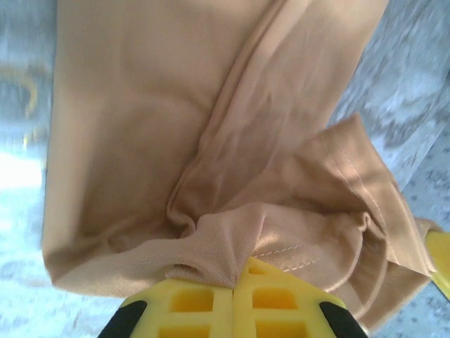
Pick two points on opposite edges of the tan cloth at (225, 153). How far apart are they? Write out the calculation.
Physical size: about 15.5 cm
Opposite edges: (51, 142), (383, 164)
Size in the image = sqrt((383 - 51)^2 + (164 - 142)^2) = 333 px
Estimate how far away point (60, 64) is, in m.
0.109
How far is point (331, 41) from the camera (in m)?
0.199
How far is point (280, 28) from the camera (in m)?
0.163
